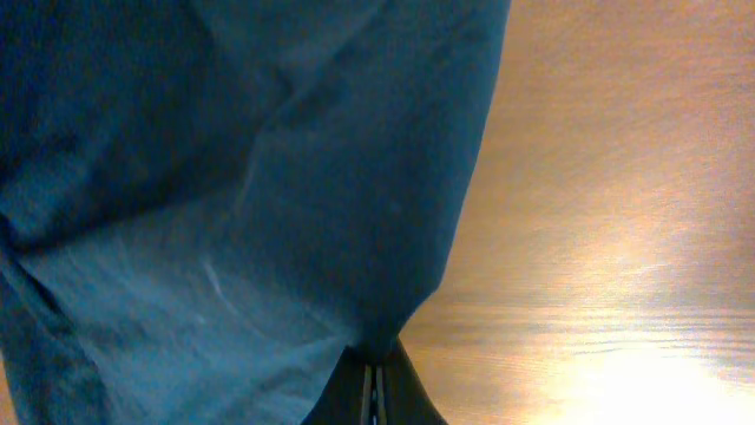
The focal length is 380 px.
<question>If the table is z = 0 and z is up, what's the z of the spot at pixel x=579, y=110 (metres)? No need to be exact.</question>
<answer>0.00</answer>
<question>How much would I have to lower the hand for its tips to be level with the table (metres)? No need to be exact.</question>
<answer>0.18</answer>
